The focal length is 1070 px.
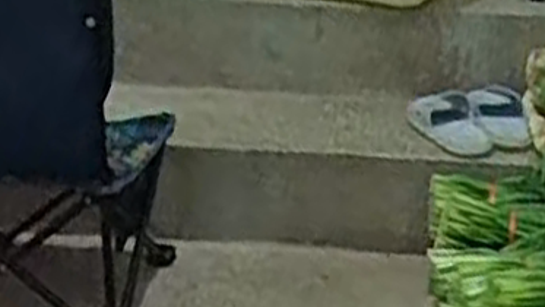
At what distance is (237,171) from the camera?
183.0 cm

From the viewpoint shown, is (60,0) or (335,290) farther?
(335,290)

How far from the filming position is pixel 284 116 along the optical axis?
1950mm

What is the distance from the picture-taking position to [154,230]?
1903mm

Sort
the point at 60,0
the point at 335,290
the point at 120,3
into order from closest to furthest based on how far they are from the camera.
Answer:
the point at 60,0
the point at 335,290
the point at 120,3

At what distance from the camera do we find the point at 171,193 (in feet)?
6.160

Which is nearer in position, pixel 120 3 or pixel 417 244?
pixel 417 244

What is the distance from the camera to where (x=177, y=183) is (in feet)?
6.117

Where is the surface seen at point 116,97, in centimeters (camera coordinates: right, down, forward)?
(-27.6, -10.0, 193.4)

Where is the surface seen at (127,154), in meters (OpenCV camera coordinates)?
(-0.223, 0.001, 1.692)

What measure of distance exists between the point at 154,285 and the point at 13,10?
53.6 cm

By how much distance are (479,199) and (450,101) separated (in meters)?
0.336

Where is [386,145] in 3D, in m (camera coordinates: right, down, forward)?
(0.195, -0.014, 1.830)

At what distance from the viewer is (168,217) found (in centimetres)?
190.6

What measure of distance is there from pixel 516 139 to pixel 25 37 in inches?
33.65

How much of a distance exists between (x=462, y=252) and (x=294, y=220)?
0.419 metres

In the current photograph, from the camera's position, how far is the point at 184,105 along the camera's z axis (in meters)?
1.989

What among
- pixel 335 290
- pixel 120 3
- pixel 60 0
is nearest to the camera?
pixel 60 0

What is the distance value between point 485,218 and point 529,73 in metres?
0.443

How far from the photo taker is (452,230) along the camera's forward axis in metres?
1.603

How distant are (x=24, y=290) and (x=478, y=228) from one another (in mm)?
668

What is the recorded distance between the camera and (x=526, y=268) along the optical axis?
4.413 feet
